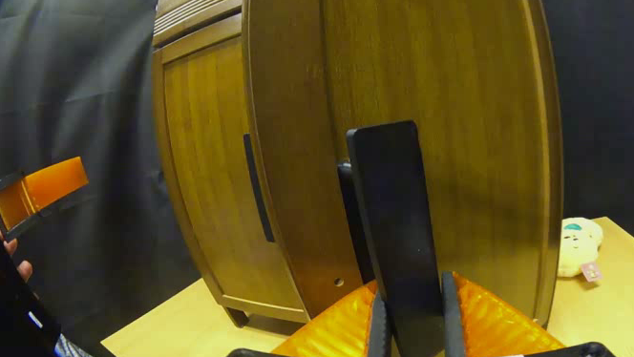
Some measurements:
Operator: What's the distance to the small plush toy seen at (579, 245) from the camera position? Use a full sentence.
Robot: From where the picture was taken, the small plush toy seen at (579, 245) is about 43.6 centimetres away.
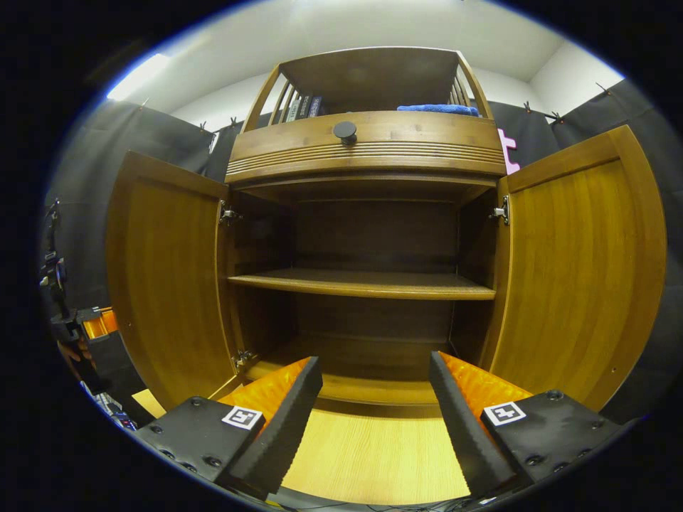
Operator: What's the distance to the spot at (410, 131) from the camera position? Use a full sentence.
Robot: From where the picture was taken, the spot at (410, 131) is about 35.8 centimetres away.
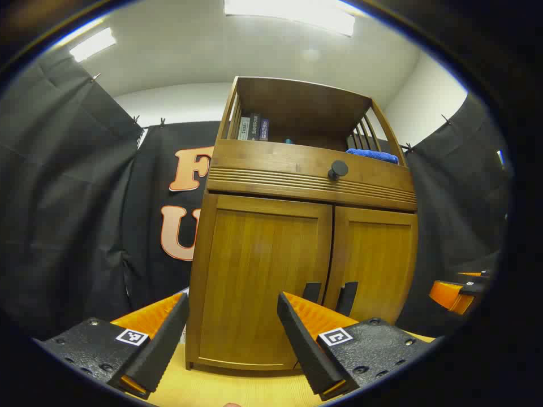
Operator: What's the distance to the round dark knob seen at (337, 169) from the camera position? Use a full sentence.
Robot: From where the picture was taken, the round dark knob seen at (337, 169) is about 35.8 centimetres away.
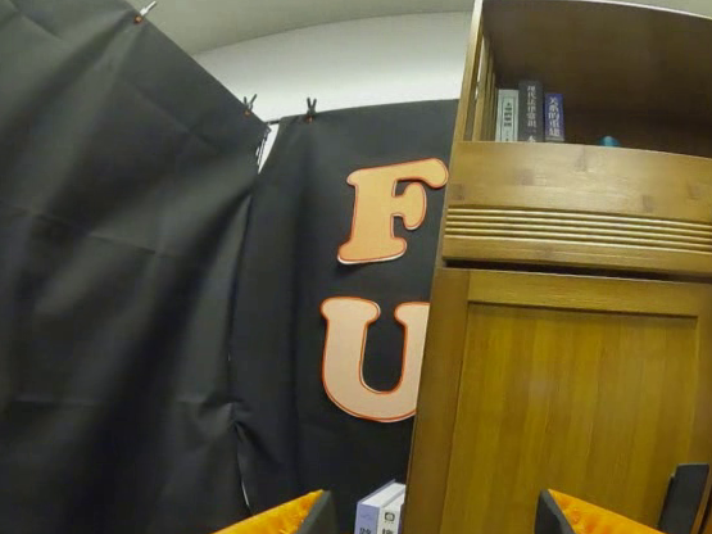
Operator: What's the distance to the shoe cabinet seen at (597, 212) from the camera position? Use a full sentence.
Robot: From where the picture was taken, the shoe cabinet seen at (597, 212) is about 32.2 centimetres away.
